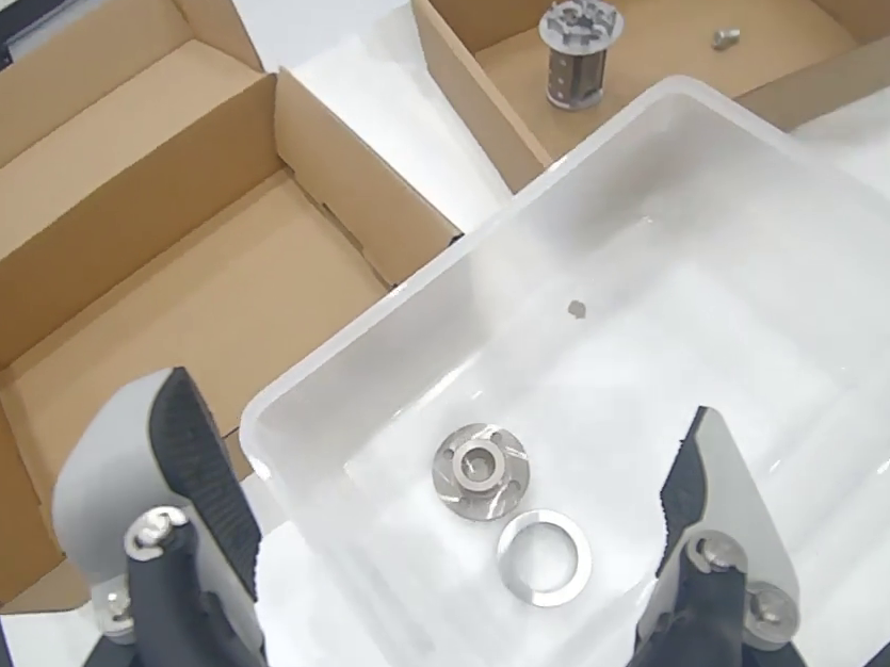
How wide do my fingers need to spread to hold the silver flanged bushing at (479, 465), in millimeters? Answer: 56 millimeters.
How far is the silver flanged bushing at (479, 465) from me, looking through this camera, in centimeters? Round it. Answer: 30 centimeters.
